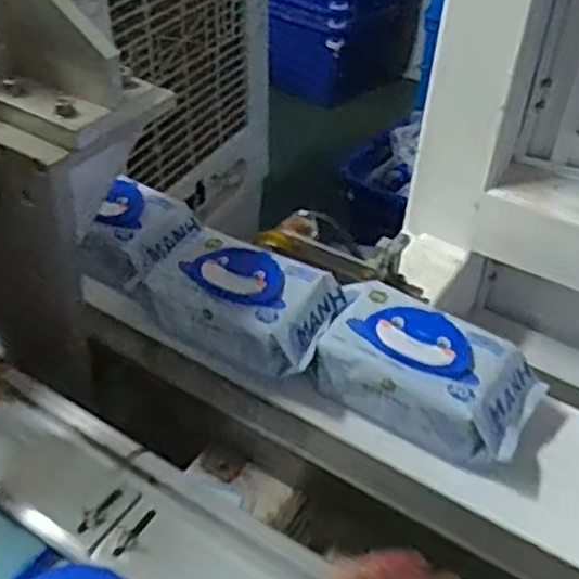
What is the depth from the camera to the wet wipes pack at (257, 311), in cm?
78.1
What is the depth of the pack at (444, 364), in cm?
71.8
